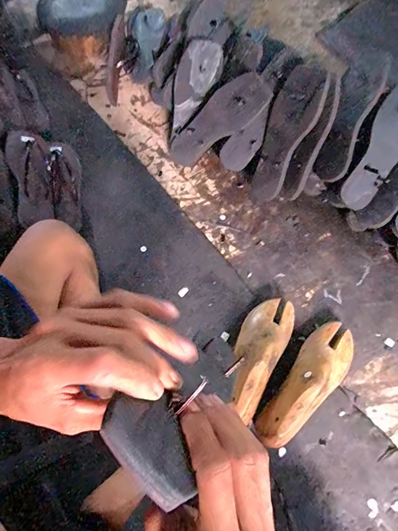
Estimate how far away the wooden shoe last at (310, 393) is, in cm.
51.0
